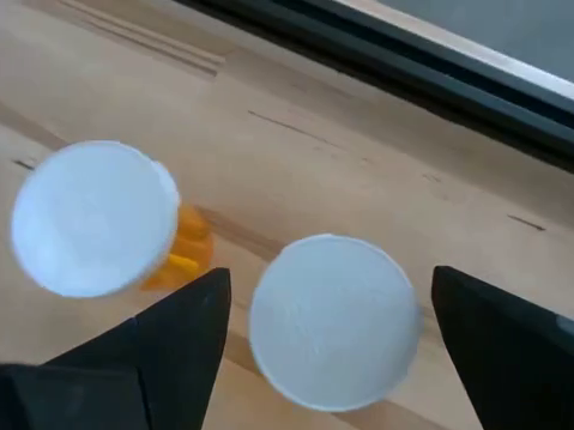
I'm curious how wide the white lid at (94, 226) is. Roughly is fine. 4 cm
